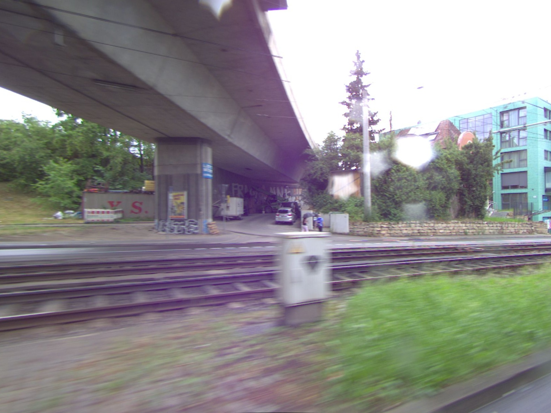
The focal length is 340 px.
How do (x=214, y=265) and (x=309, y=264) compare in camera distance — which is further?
(x=214, y=265)

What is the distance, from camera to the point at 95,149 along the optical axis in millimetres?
41633

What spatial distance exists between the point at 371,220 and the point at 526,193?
3317cm

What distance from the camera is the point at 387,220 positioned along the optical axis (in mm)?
27768

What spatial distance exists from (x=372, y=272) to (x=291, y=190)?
49972 mm

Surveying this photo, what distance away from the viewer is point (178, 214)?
23.5 m

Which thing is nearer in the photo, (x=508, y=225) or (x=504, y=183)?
(x=508, y=225)

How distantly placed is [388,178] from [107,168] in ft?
106

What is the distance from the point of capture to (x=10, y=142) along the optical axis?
38.9m

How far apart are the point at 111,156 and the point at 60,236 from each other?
29243 millimetres

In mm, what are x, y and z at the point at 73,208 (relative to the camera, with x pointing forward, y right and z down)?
(37906, -22382, 244)

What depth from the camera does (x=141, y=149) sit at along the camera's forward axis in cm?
3850

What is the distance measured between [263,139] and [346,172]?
29.1ft

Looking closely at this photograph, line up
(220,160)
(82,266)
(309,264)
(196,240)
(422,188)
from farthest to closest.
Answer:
(220,160) > (422,188) > (196,240) > (82,266) > (309,264)

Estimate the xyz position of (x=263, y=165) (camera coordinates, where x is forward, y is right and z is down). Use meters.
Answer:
(39.89, -1.34, -4.66)

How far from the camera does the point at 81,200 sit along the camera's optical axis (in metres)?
31.9

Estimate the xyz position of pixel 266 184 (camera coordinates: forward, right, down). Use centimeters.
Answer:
(5638, -147, -349)

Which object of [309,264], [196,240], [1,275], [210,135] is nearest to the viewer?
[309,264]

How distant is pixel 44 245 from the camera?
15050mm

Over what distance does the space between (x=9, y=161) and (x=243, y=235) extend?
33.1 m

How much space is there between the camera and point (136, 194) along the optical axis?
33.7m

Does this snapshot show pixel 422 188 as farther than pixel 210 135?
Yes

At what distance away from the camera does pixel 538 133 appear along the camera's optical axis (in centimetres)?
4676
